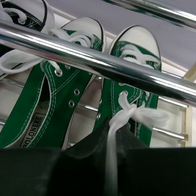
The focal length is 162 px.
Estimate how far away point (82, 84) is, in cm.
17.6
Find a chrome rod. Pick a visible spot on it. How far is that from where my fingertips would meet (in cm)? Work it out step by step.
Where the fingertips would meet: pixel (113, 120), depth: about 14.9 cm
Chrome rod: pixel (110, 65), depth: about 7.9 cm
Forward = object depth - fingertip depth = 7.9 - 14.9 = -7.0 cm
Right of the fingertips: about 0.1 cm
Down from the fingertips: about -3.6 cm
Distance = sqrt(forward^2 + right^2 + down^2) = sqrt((-7.0)^2 + 0.1^2 + (-3.6)^2) = 7.9 cm
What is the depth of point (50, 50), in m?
0.081
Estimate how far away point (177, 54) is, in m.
0.351
